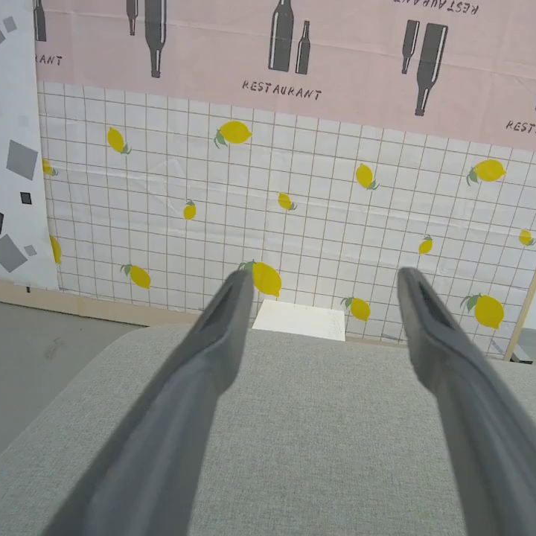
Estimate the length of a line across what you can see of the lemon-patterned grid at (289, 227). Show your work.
Physical size ≈ 46.7 cm
Edges: (279, 298), (306, 117)
Size in pixels = √((306 − 279)² + (298 − 117)²) = 183 px
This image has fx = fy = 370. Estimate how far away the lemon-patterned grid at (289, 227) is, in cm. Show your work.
Depth = focal length × physical size ÷ size in pixels = 370 × 46.7 ÷ 183 = 94.4 cm
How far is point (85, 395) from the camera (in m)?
0.342
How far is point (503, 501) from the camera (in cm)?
6.6
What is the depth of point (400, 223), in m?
0.906
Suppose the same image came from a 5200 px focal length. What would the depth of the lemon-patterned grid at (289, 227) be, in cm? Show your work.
Depth = focal length × physical size ÷ size in pixels = 5200 × 46.7 ÷ 183 = 1327.0 cm
